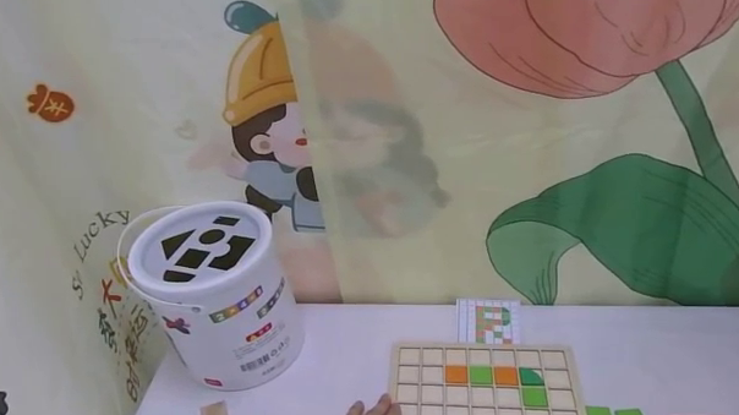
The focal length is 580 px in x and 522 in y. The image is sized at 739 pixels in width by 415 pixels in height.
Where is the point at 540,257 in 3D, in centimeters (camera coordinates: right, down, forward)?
(21.8, 7.1, 77.1)

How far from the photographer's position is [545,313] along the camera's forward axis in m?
0.811

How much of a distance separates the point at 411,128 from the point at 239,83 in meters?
0.207

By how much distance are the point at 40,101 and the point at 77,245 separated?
0.712 feet

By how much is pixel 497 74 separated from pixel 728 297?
1.589ft

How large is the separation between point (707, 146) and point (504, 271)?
0.285 meters

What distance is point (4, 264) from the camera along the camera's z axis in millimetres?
564

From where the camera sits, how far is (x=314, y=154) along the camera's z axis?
0.700 metres

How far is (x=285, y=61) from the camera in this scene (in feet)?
2.084

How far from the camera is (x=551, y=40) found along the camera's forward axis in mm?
574

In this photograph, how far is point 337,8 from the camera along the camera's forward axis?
0.570m

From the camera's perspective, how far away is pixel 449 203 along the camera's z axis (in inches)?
28.57

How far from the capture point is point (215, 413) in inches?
26.47

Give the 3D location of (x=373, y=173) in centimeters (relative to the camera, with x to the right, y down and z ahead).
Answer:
(0.3, -4.7, 70.7)

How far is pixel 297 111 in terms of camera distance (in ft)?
2.218

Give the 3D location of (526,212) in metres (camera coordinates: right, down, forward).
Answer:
(0.190, 0.005, 0.725)
